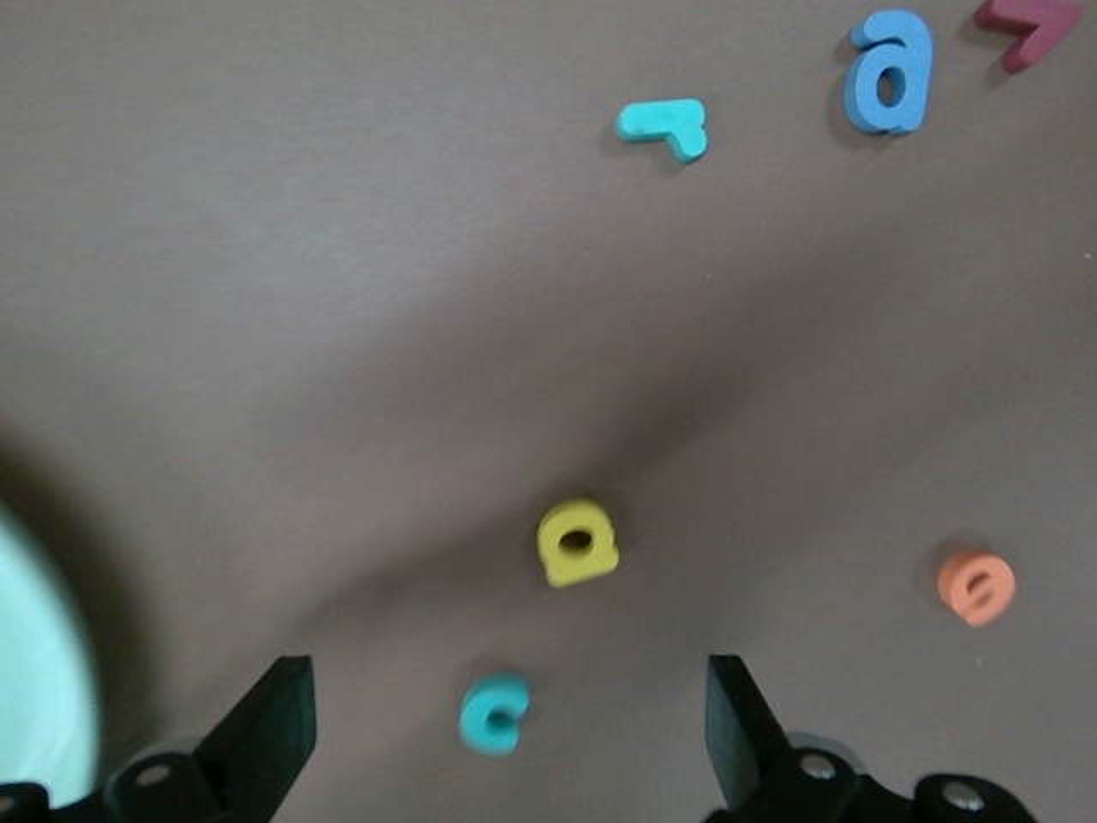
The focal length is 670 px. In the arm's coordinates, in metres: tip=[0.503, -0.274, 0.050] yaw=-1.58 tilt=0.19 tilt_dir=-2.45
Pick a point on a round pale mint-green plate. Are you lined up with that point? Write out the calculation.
Round pale mint-green plate: pixel (47, 676)
Going straight down, the gripper lands at: (501, 569)
Gap right in the image ≈ -0.132 m
Gap up in the image ≈ -0.015 m
Image right, in the arm's axes = (cos(yaw), sin(yaw)) = (cos(-1.58), sin(-1.58)) = (-0.009, -1.000)
Image up, in the arm's axes = (-sin(yaw), cos(yaw)) = (1.000, -0.009)
Move = gap right · image right + gap up · image up = -0.132 · (-0.009, -1.000) + (-0.015) · (1.000, -0.009) = (-0.014, 0.132) m
New position = tip + move = (0.503, -0.274) + (-0.014, 0.132) = (0.489, -0.142) m
Distance to move = √((-0.014)² + 0.132²) = 0.133 m
Lined up (within 0.02 m)? 0.133 ≥ 0.02, so no
